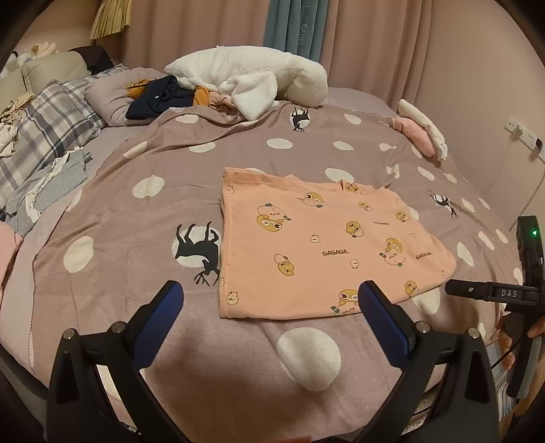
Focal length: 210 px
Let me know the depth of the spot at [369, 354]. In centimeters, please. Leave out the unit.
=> 16.9
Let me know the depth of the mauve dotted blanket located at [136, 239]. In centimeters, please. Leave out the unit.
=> 24.5
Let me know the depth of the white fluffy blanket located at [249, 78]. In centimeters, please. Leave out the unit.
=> 53.7
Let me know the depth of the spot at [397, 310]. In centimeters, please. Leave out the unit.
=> 7.5
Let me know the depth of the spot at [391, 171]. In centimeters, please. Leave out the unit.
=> 48.6
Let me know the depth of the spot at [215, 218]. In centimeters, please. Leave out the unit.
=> 29.2
